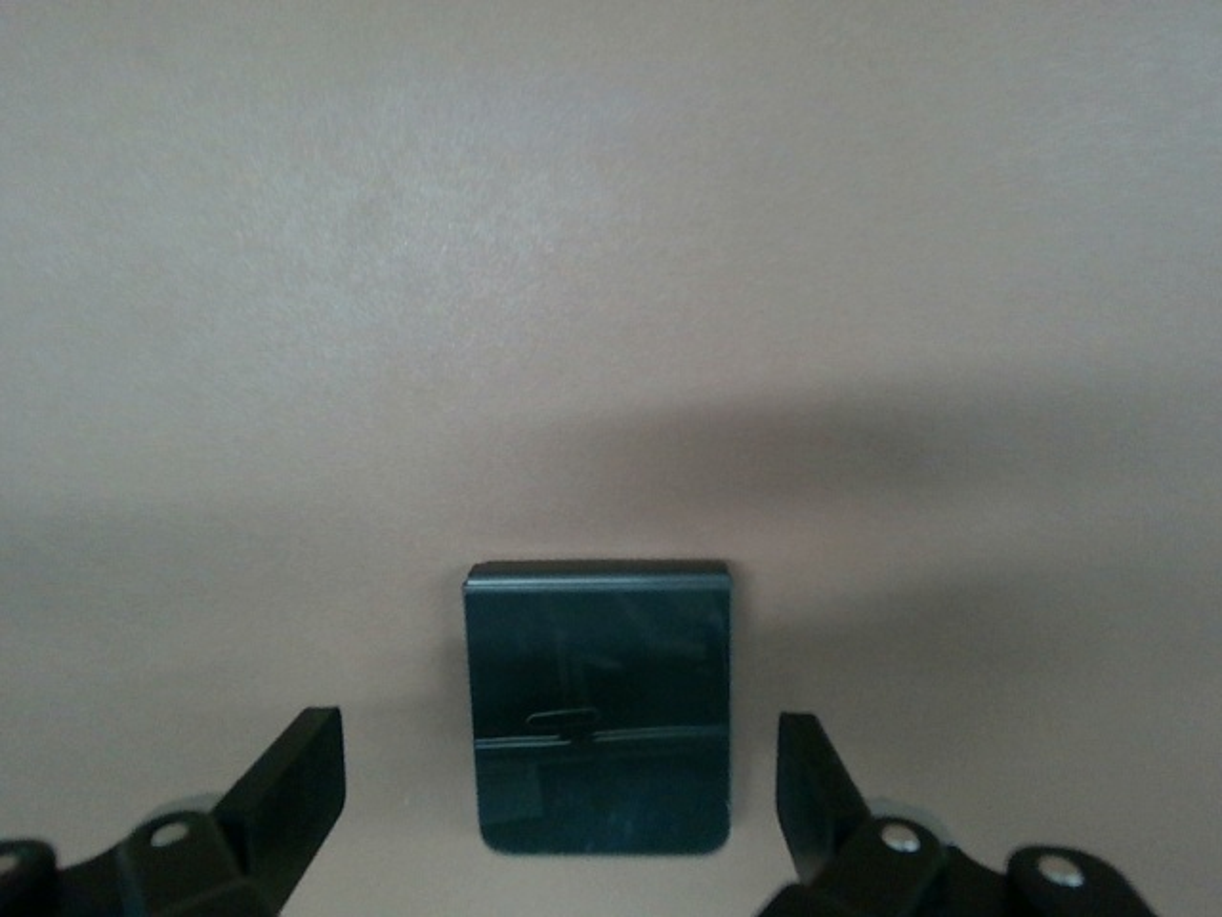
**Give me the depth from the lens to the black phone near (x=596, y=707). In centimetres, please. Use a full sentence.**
The black phone near (x=596, y=707) has a depth from the camera of 19.5 centimetres.

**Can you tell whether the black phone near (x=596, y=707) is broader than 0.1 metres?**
No

